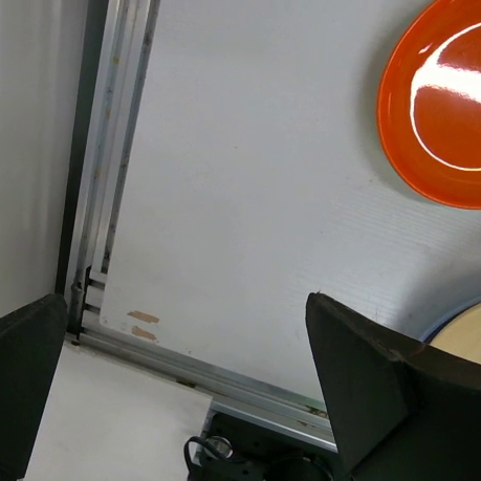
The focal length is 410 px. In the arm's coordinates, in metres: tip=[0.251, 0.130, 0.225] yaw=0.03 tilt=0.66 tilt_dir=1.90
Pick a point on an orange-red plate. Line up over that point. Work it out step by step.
Orange-red plate: pixel (468, 105)
Spot straight below the gripper: (247, 211)
Gap right in the image ~ 0.156 m
Gap up in the image ~ 0.081 m
Image right, in the arm's axes = (cos(yaw), sin(yaw)) = (cos(0.03), sin(0.03)) = (1.000, 0.030)
Image up, in the arm's axes = (-sin(yaw), cos(yaw)) = (-0.030, 1.000)
Move = gap right * image right + gap up * image up = 0.156 * (1.000, 0.030) + 0.081 * (-0.030, 1.000) = (0.154, 0.086) m
Target = tip + move = (0.251, 0.130) + (0.154, 0.086) = (0.405, 0.216) m
Distance to move = sqrt(0.154**2 + 0.086**2) = 0.176 m
Lined up to begin with (within 0.02 m)? 0.176 >= 0.02, so no
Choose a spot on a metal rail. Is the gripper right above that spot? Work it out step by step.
Metal rail: pixel (112, 178)
Spot straight below the gripper: (247, 211)
Gap right in the image ~ -0.129 m
Gap up in the image ~ 0.025 m
Image right, in the arm's axes = (cos(yaw), sin(yaw)) = (cos(0.03), sin(0.03)) = (1.000, 0.030)
Image up, in the arm's axes = (-sin(yaw), cos(yaw)) = (-0.030, 1.000)
Move = gap right * image right + gap up * image up = -0.129 * (1.000, 0.030) + 0.025 * (-0.030, 1.000) = (-0.130, 0.021) m
Target = tip + move = (0.251, 0.130) + (-0.130, 0.021) = (0.121, 0.151) m
Distance to move = sqrt((-0.130)**2 + 0.021**2) = 0.132 m
Lined up (within 0.02 m)? 0.132 >= 0.02, so no
